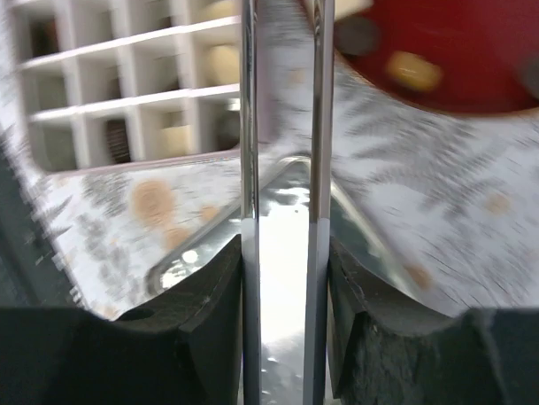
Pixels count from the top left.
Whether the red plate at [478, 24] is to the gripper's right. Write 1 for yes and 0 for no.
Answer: 1
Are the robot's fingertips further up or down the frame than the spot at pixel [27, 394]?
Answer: In the frame, the robot's fingertips appear further up.
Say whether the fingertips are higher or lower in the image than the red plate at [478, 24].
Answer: The fingertips are lower in the image.
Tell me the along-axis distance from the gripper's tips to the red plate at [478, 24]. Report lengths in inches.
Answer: Around 7.3 in to go.
